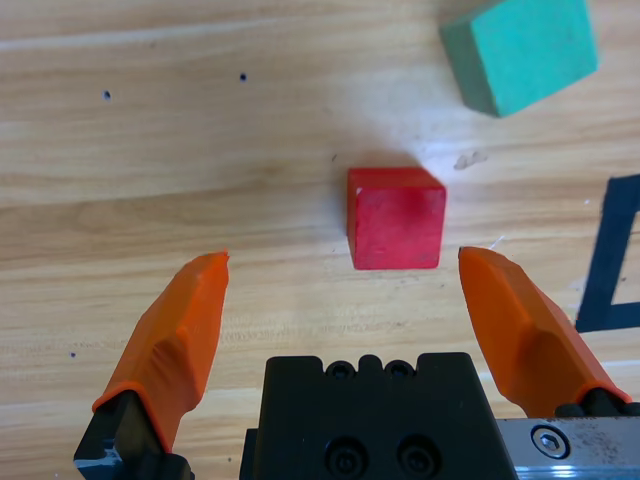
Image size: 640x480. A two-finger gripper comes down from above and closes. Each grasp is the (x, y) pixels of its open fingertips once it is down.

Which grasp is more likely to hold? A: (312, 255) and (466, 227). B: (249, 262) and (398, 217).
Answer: A

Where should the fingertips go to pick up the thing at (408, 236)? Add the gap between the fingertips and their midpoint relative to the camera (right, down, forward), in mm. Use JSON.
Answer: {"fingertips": [[328, 209], [446, 208]], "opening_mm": 62, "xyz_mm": [36, -18, 204]}

